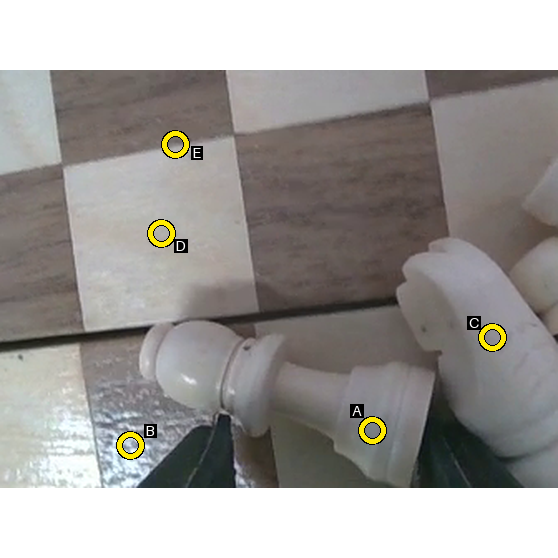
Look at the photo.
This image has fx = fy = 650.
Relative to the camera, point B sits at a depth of 11.1 centimetres.
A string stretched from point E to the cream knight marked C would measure 5.7 centimetres.
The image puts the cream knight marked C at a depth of 8.2 centimetres.
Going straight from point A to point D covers 4.6 centimetres.
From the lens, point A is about 8.6 centimetres away.
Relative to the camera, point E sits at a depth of 10.4 centimetres.
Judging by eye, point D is 10.6 centimetres from the camera.
